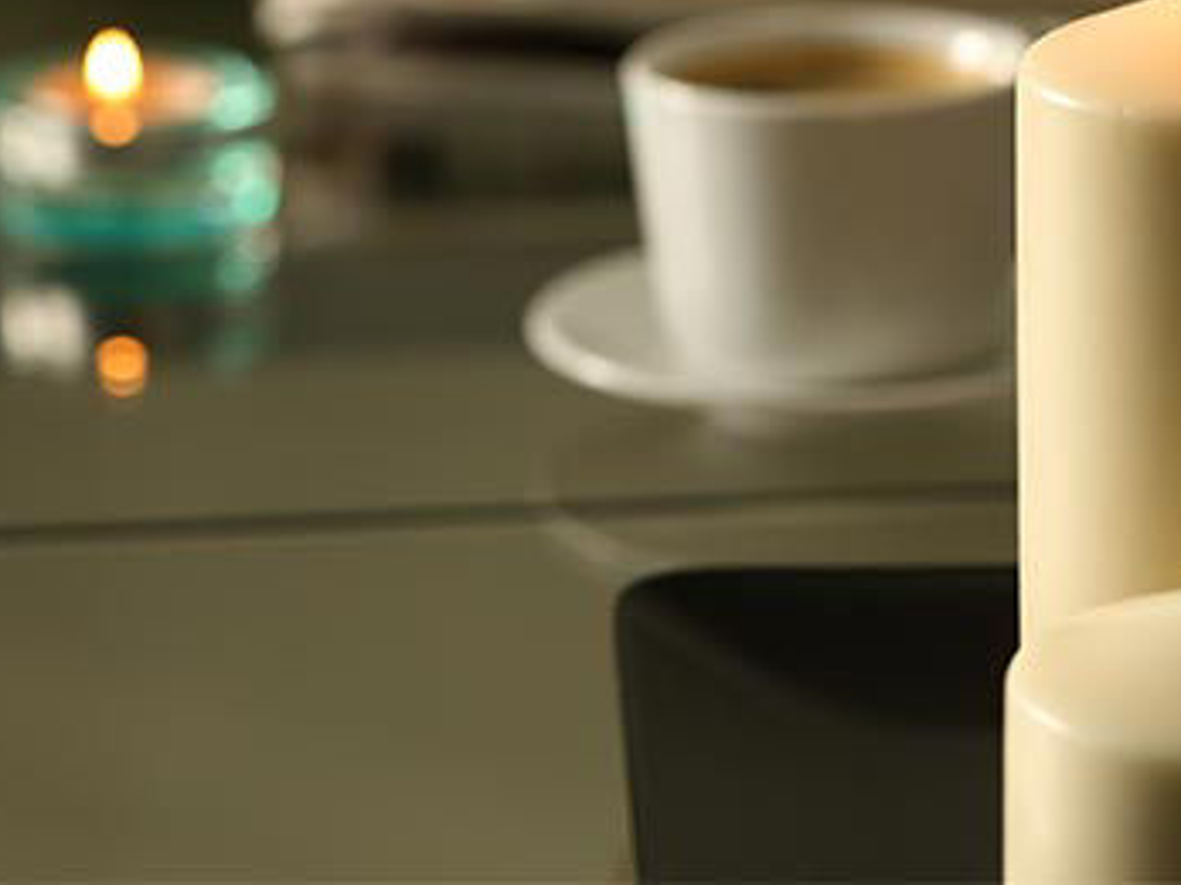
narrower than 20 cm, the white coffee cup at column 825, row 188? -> Yes.
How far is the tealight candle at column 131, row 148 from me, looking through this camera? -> 115.8 cm.
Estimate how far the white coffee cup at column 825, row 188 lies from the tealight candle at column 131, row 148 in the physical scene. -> 20.7 cm.
